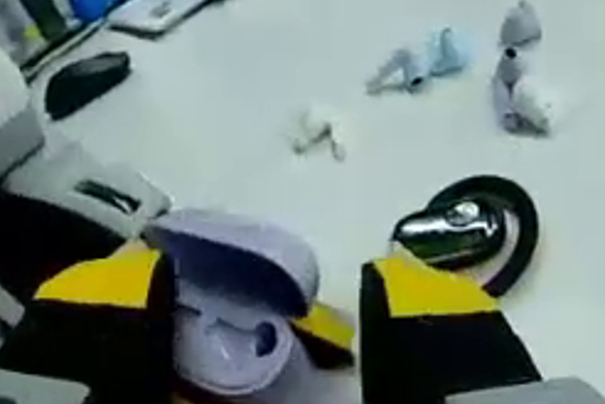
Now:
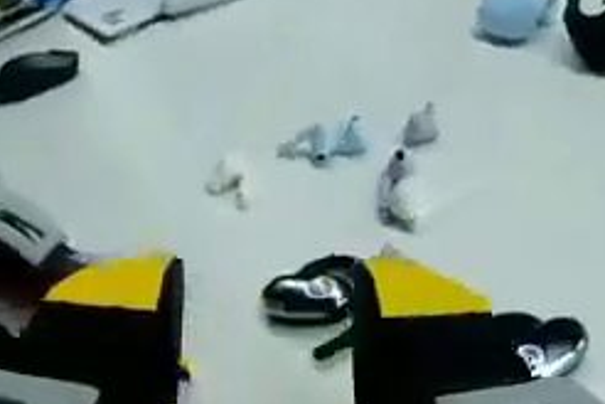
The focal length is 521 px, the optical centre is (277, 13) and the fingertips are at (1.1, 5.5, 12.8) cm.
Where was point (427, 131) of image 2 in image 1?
[530, 28]
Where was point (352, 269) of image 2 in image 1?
[489, 191]
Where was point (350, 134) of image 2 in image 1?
[446, 48]
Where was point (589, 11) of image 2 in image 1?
out of view
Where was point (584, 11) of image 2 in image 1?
out of view
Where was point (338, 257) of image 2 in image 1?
[471, 179]
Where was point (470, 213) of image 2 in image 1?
[604, 100]
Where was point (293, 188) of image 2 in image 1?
[393, 122]
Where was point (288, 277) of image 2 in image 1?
[416, 215]
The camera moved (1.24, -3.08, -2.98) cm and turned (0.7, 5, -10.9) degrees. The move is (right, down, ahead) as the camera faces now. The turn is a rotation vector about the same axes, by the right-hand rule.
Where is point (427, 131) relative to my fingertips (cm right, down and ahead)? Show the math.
In image 1: (530, 28)
Lens distortion: noticeable, but triangulation still works here
With the camera's turn undone = (530, 28) rotated by (-0.7, -5, 10.9) degrees = (469, 75)
Shift in y = 75 - 131 = -56 px
Pixels from centre = 75 - 13 = 62 px
Depth = (focal length * move down - pixels from centre * move ahead) / shift = (521 * (-3.08) - 62 * (-2.98)) / (-56) = (-1604.68 - (-184.76)) / (-56) = -1419.92 / (-56) = 25.4 cm
Right of the camera: about 7.7 cm
Down from the camera: about 6.1 cm
From the fingertips = (right, down, depth) - fingertips = (7.7, 6.1, 25.4) - (1.1, 5.5, 12.8) = (6.6, 0.6, 12.6) cm
Between the fingers? no
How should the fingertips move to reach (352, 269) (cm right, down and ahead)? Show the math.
In image 1: (489, 191)
Lens distortion: too large to triangulate
Estimated depth: about 17.5 cm
Right of the camera: about 2.8 cm
Down from the camera: about 9.5 cm
From the fingertips = (right, down, depth) - fingertips = (2.8, 9.5, 17.5) - (1.1, 5.5, 12.8) = (1.7, 4.0, 4.7) cm
Between the fingers? no
